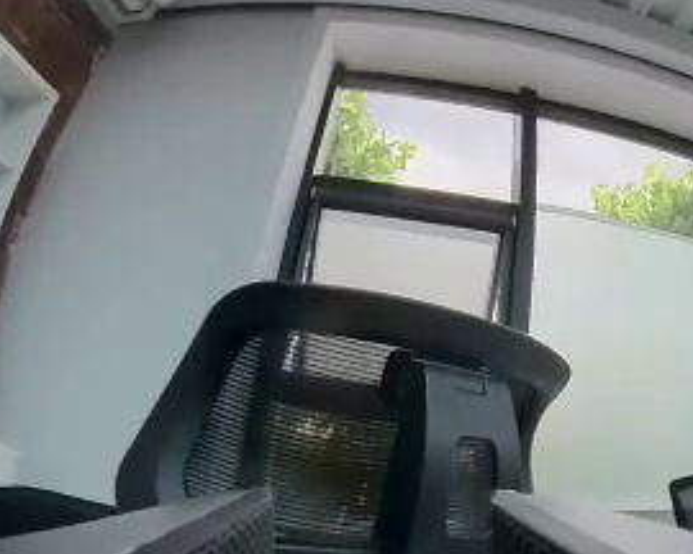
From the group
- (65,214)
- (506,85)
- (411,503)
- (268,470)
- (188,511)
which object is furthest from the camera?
(506,85)

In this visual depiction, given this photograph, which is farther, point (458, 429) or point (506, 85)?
point (506, 85)

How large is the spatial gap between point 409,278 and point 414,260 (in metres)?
0.083

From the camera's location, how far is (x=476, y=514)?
17.4cm

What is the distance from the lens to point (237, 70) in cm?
156.4

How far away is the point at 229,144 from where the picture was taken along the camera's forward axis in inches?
56.92

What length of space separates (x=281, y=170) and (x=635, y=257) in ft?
5.172

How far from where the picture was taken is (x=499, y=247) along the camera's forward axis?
158.5 cm

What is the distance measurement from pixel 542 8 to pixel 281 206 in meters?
1.414

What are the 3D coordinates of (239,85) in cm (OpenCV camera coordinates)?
(-45.0, -80.4, 153.3)

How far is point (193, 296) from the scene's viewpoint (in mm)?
1280

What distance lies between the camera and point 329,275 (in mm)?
1652

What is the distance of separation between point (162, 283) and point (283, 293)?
48.97 inches

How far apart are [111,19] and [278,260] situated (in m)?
1.584

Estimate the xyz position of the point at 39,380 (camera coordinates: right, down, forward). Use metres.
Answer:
(-1.183, 0.382, 1.255)

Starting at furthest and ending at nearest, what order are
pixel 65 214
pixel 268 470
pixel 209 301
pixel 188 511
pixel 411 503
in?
pixel 65 214
pixel 209 301
pixel 268 470
pixel 411 503
pixel 188 511

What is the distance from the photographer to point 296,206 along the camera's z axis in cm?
161.3

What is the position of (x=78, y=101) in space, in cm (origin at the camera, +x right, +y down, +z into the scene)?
(-131.4, -86.9, 163.0)

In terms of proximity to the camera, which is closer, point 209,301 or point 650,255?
point 209,301

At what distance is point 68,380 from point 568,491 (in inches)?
77.48

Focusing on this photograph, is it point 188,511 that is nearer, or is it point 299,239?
point 188,511

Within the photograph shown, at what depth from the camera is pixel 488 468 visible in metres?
0.187

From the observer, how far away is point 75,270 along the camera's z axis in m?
1.366
